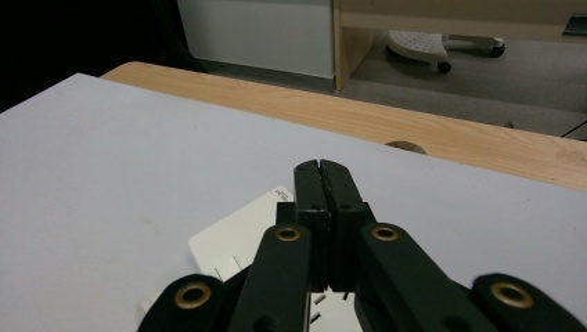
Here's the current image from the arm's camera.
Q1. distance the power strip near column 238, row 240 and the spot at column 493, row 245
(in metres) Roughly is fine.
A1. 0.18 metres

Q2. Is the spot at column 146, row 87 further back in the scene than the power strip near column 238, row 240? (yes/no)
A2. yes

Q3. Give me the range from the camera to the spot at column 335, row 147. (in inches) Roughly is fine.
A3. 12 inches

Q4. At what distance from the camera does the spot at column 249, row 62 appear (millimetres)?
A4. 1671 millimetres

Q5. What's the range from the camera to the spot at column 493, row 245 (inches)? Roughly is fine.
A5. 8 inches

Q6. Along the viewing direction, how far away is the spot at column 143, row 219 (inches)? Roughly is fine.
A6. 11 inches

